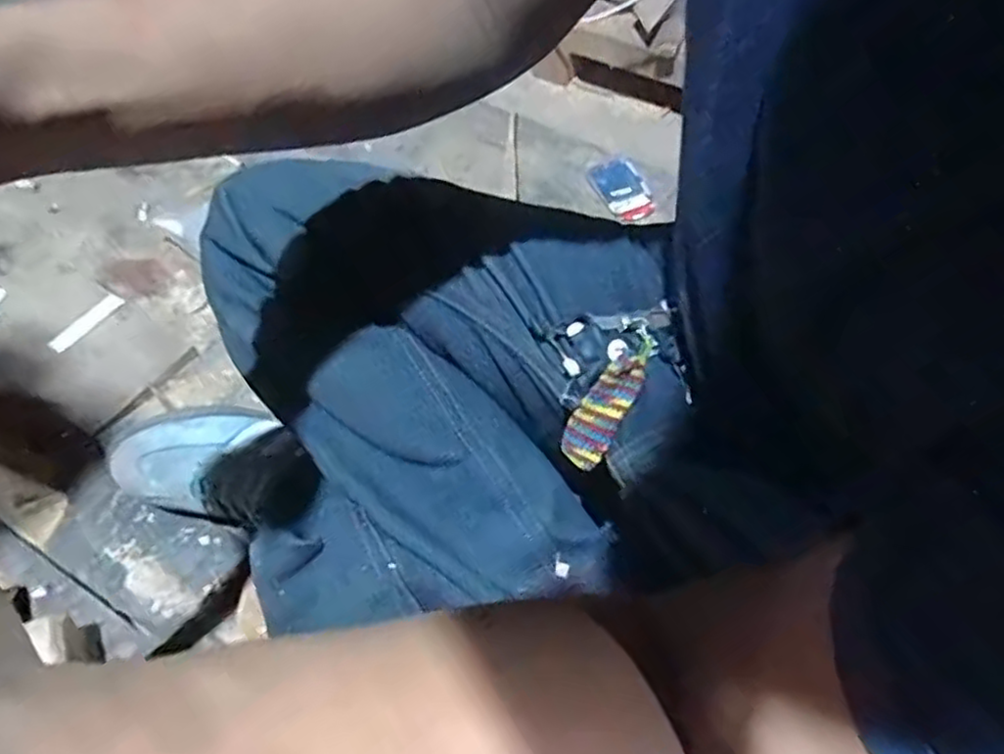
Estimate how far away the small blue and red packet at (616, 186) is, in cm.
88.5
